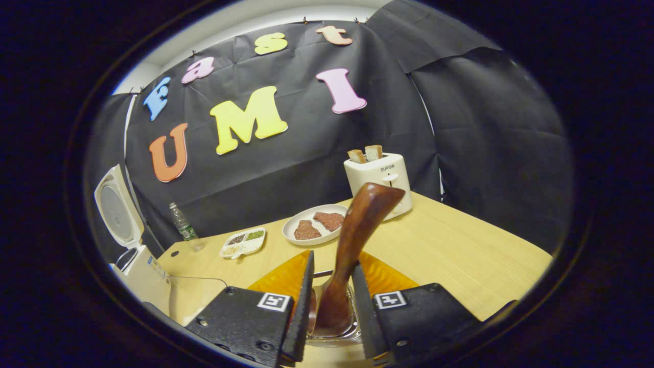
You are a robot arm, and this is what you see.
(1) Which of the two, the toaster at 380,179 or the small divided dish at 242,243, is further from the camera?
Solution: the small divided dish
(2) Compute the depth difference, point 241,155 minus point 245,279.
Solution: ~14.5 inches
(3) Quick one: depth of point 294,81?
Solution: ~24.4 inches
(4) Would you say point 356,117 is behind point 334,290, depth-wise, from the camera's view? Reply YES or NO.
Solution: YES
(5) For this image, determine the depth of point 378,268.
Solution: ~4.0 inches
(6) I'd like the distance from the camera to point 238,227.
Solution: ~26.1 inches
